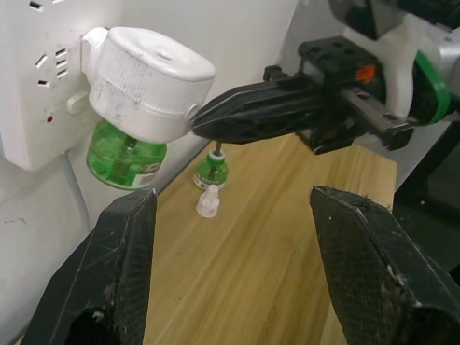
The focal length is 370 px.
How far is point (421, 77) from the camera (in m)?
0.21
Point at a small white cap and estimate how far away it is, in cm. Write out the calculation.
Position in the image: (206, 201)
Opposite edges: (203, 217), (216, 185)
Size in the image = √((216 - 203)² + (217 - 185)²) = 35 px
Actual size ≈ 4.2 cm
Depth = focal length × actual size / size in the image = 370 × 4.2 / 35 = 44.4 cm
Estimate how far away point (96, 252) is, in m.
0.07
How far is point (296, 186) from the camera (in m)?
0.52
